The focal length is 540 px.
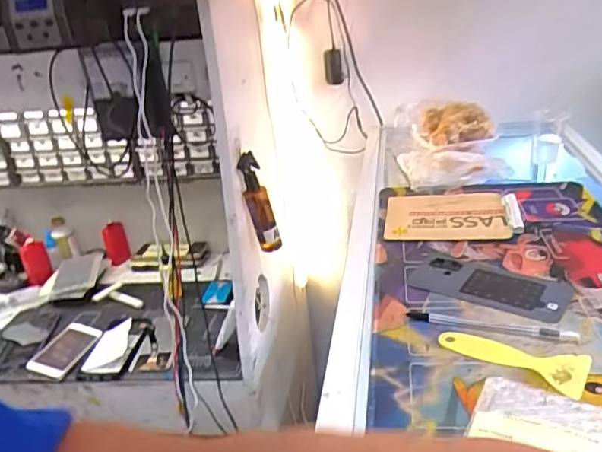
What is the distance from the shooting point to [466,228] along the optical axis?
2.225ft

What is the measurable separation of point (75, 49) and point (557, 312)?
75.2 centimetres

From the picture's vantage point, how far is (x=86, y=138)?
1.08 m

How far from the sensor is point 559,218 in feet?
2.23

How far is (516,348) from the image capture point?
0.47m

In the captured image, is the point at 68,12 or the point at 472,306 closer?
the point at 472,306

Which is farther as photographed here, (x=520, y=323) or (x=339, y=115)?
(x=339, y=115)

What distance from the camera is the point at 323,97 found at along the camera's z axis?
1.13 meters

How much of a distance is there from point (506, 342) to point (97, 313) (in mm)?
920

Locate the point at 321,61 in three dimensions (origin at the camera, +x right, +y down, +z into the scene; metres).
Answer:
(0.044, -0.339, 1.115)

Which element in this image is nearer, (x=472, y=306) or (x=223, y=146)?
(x=472, y=306)

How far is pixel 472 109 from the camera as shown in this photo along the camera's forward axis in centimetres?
93.6

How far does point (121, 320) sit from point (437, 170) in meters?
0.67

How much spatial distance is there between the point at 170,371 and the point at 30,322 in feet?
1.27

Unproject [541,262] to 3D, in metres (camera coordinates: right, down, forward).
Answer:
(0.268, 0.041, 0.586)

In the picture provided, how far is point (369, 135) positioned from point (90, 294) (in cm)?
68.4

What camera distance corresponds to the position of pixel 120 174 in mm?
1140

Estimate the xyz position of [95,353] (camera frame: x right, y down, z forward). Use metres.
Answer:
(-0.375, 0.233, 1.021)

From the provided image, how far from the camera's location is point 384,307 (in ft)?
1.80

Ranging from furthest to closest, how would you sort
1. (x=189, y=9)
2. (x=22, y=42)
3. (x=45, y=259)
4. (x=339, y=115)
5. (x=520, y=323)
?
1. (x=45, y=259)
2. (x=339, y=115)
3. (x=22, y=42)
4. (x=189, y=9)
5. (x=520, y=323)

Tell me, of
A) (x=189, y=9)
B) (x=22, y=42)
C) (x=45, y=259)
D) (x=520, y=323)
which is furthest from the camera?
(x=45, y=259)

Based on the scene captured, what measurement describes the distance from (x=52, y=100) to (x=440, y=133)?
25.60 inches

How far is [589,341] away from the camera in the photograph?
0.46 m
